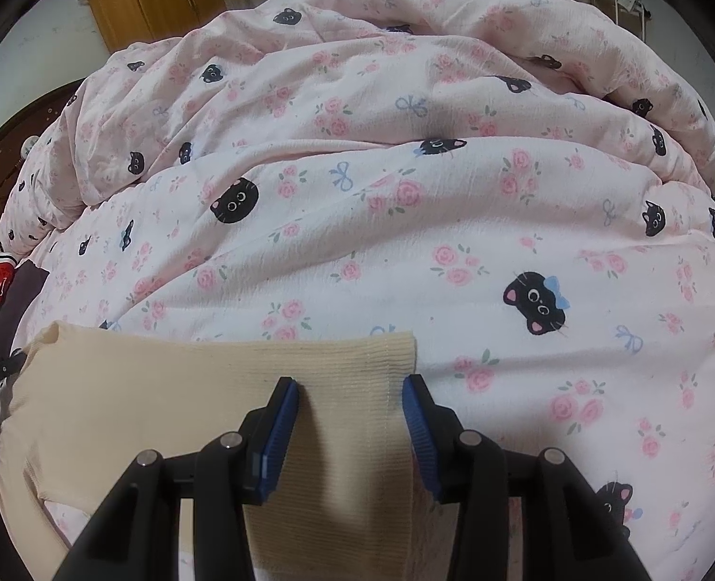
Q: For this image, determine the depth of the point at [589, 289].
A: 11.3 cm
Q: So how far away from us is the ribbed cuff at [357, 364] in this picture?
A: 11.5 cm
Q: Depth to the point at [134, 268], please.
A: 20.0 cm
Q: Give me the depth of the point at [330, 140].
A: 17.0 cm
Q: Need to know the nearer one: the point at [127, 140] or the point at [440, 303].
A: The point at [440, 303]
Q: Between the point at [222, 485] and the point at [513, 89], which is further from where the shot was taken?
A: The point at [513, 89]
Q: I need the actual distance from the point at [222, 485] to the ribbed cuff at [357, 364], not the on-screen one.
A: 7.2 cm
